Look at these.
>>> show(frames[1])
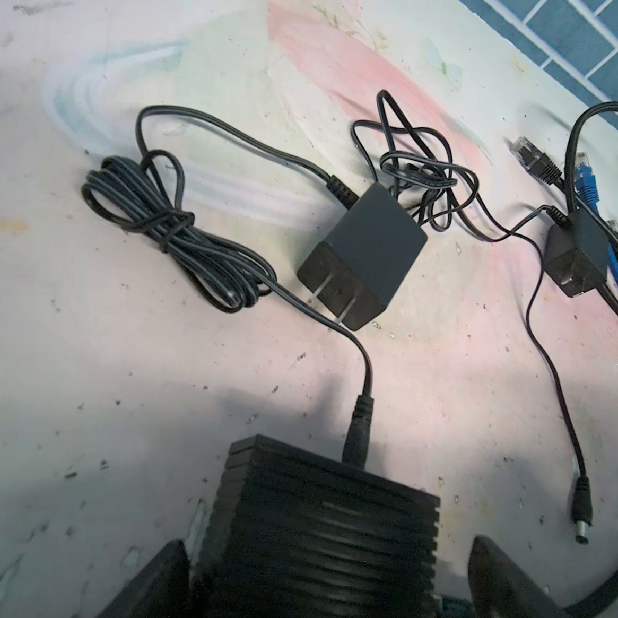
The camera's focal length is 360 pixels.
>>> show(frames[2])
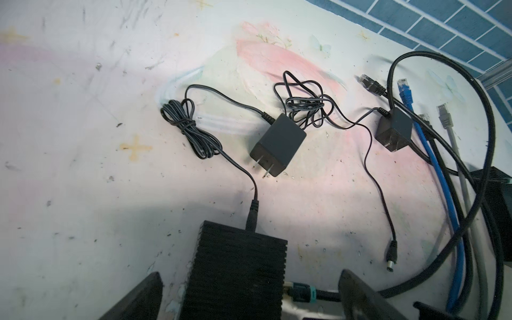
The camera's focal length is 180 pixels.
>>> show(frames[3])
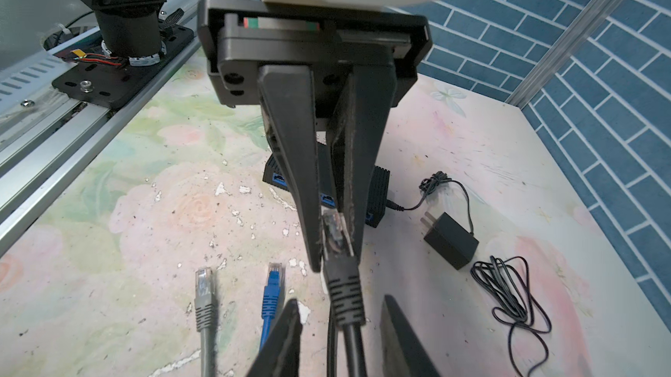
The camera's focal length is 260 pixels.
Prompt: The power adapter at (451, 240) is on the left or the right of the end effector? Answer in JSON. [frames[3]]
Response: {"value": "right"}

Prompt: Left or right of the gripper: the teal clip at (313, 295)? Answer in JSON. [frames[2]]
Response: {"value": "right"}

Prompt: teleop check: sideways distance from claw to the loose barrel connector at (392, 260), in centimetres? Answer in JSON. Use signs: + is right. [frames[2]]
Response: {"right_cm": 15.4}

